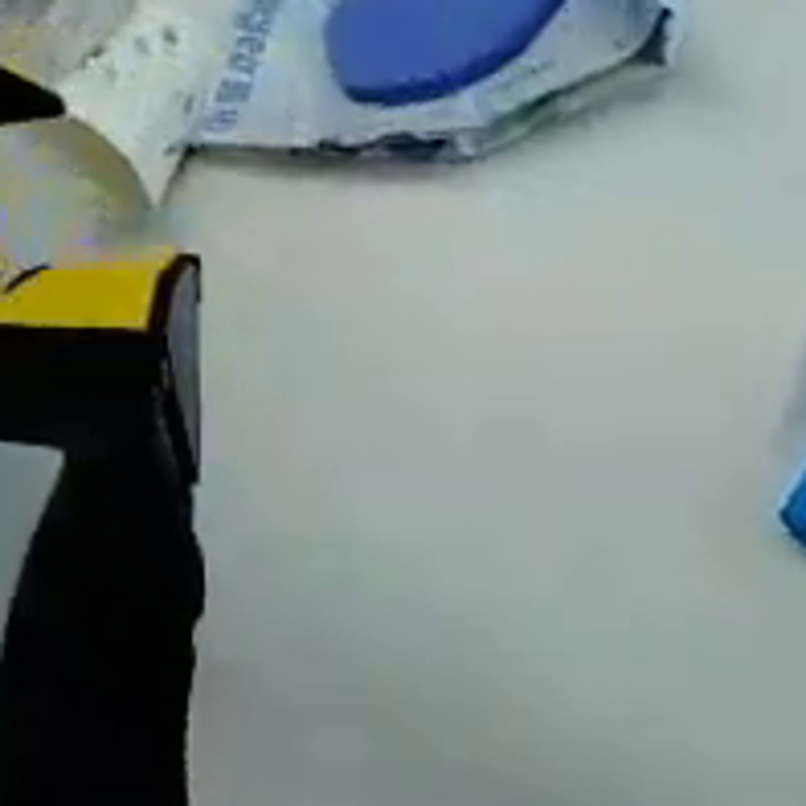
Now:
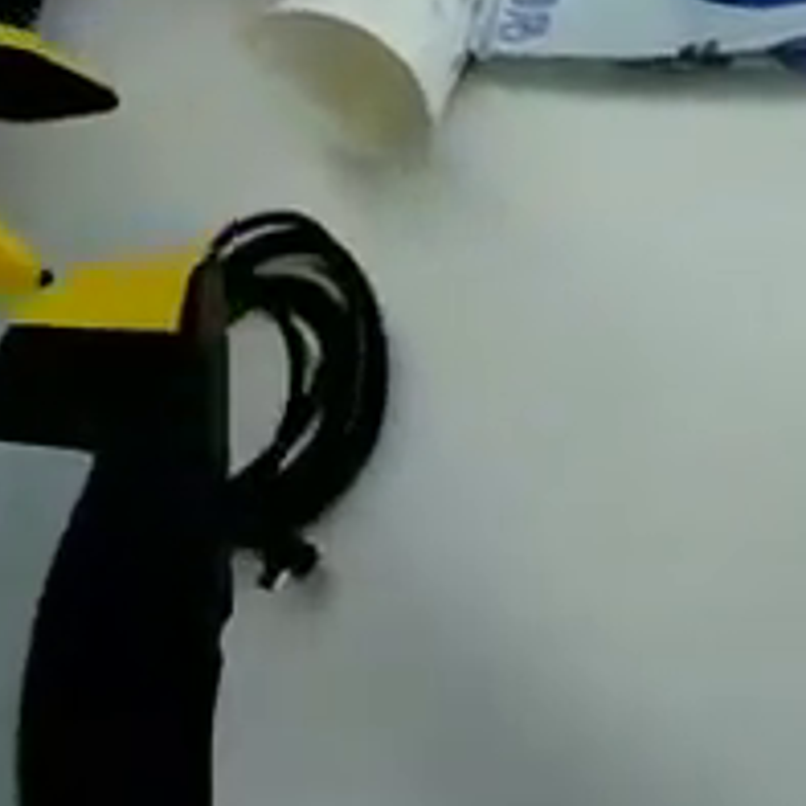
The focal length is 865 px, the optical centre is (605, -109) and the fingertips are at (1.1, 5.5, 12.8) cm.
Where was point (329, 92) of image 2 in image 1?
[90, 171]
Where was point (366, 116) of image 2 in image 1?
[118, 193]
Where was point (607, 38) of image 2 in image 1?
[275, 131]
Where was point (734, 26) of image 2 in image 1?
[360, 122]
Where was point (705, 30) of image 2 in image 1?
[338, 126]
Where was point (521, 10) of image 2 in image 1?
[221, 106]
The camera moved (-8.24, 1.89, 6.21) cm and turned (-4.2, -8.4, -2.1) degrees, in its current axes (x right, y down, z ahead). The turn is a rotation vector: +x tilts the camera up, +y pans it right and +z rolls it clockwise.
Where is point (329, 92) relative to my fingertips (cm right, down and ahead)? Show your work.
Match in image 1: (90, 171)
Lens distortion: too large to triangulate
Depth ≈ 27.5 cm
Right of the camera ≈ -9.3 cm
Down from the camera ≈ 6.7 cm
From the fingertips = (right, down, depth) - fingertips = (-9.3, 6.7, 27.5) - (1.1, 5.5, 12.8) = (-10.4, 1.2, 14.7) cm
Between the fingers? no
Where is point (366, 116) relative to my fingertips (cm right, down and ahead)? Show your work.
Match in image 1: (118, 193)
Lens distortion: too large to triangulate
Depth ≈ 27.5 cm
Right of the camera ≈ -8.0 cm
Down from the camera ≈ 7.5 cm
From the fingertips = (right, down, depth) - fingertips = (-8.0, 7.5, 27.5) - (1.1, 5.5, 12.8) = (-9.1, 2.0, 14.7) cm
Between the fingers? no
